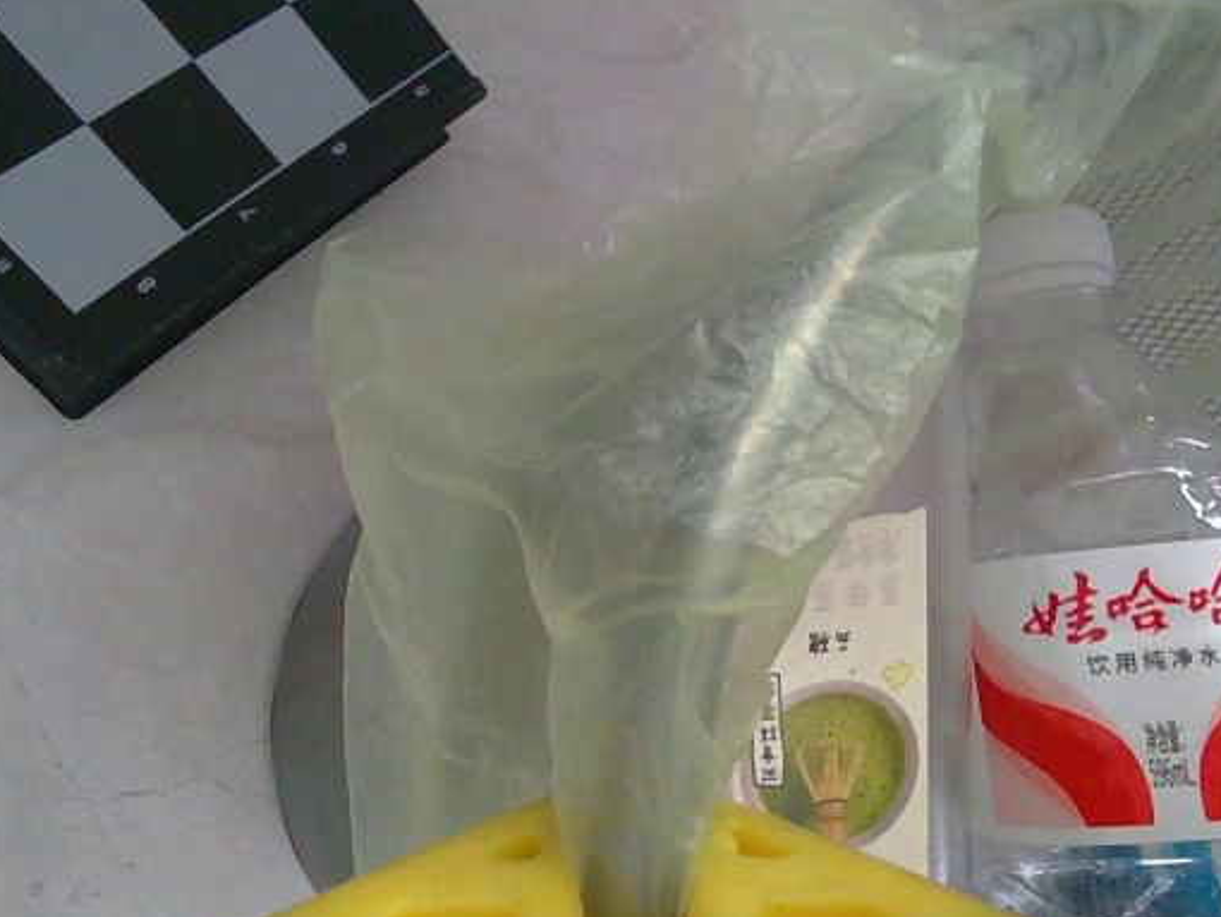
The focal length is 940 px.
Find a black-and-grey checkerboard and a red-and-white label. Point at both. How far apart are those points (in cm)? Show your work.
Black-and-grey checkerboard: at (128, 108), depth ≈ 28.3 cm
Red-and-white label: at (1145, 700), depth ≈ 14.9 cm
Offset in the image plane ≈ 27.8 cm
Depth offset = 28.3 - 14.9 = 13.4 cm
Distance = √(offset in the image plane² + depth offset²) = √(27.8² + 13.4²) = 30.9 cm
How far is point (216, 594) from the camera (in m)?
0.320
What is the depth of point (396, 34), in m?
0.328
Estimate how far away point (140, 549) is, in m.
0.310
